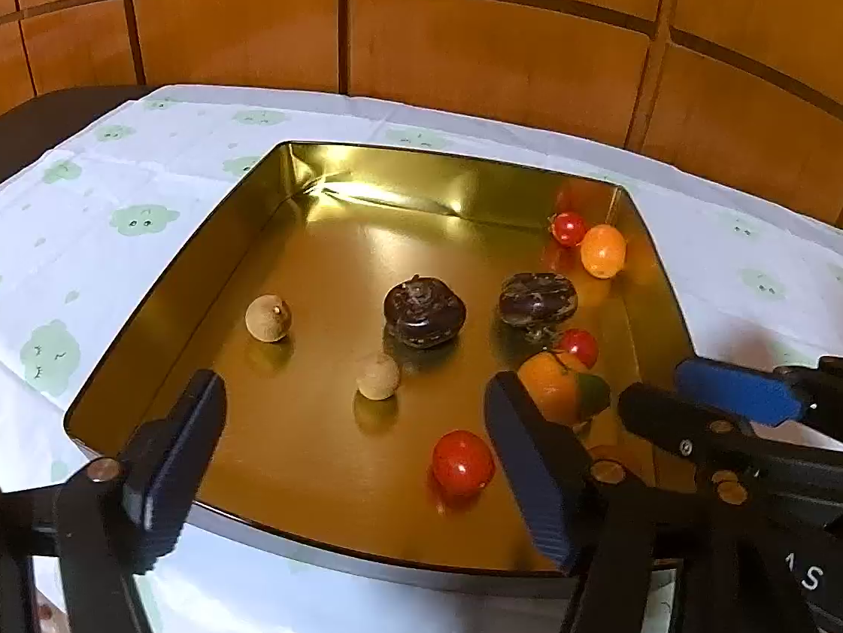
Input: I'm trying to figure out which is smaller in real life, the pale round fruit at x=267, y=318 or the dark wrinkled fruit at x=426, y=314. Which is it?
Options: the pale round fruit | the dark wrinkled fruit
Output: the pale round fruit
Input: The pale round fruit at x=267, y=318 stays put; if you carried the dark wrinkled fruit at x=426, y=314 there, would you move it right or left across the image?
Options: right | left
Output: left
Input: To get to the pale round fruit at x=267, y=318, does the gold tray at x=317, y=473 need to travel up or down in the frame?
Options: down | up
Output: up
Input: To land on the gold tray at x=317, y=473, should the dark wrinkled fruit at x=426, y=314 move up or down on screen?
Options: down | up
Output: down
